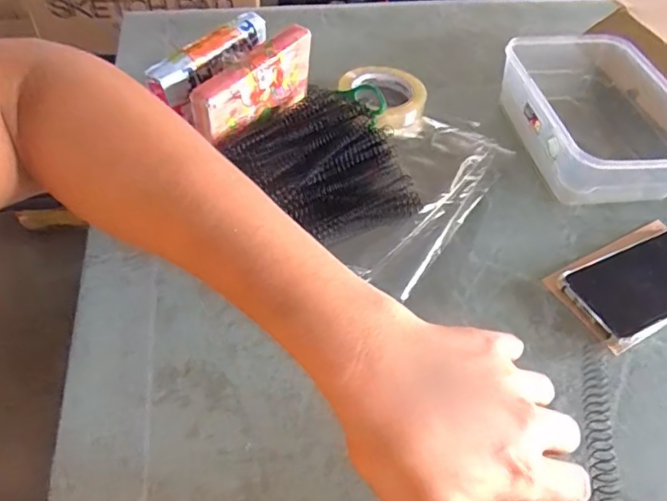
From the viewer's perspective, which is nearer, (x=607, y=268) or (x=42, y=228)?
(x=607, y=268)

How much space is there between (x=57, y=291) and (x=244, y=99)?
132.0cm

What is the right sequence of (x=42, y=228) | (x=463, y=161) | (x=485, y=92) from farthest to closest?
(x=42, y=228)
(x=485, y=92)
(x=463, y=161)

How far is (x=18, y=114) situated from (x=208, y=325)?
264 millimetres

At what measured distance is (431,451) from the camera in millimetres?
195

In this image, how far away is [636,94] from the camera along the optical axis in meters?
0.657

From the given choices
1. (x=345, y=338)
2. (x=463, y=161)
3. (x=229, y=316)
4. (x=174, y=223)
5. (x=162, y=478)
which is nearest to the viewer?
(x=345, y=338)

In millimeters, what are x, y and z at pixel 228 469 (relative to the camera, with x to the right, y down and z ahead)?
(-76, 157, 376)

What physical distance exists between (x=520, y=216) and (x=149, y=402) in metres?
0.401

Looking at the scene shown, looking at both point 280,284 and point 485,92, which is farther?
point 485,92

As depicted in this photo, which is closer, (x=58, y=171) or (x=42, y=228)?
(x=58, y=171)

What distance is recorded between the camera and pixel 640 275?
1.649 feet

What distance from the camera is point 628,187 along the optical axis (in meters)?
0.561

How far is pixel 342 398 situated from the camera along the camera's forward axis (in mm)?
198

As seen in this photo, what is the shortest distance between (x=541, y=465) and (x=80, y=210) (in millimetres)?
228

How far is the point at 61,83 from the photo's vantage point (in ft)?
0.757

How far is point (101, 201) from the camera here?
0.236 meters

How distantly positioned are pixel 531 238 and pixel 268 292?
402 millimetres

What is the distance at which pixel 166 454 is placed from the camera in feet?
1.255

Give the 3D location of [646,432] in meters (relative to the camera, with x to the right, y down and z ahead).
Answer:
(0.244, 0.142, 0.415)

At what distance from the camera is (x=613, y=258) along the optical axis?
520mm

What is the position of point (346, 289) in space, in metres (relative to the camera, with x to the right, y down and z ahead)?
(0.005, 0.016, 0.210)

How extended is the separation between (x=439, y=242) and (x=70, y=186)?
36.5cm
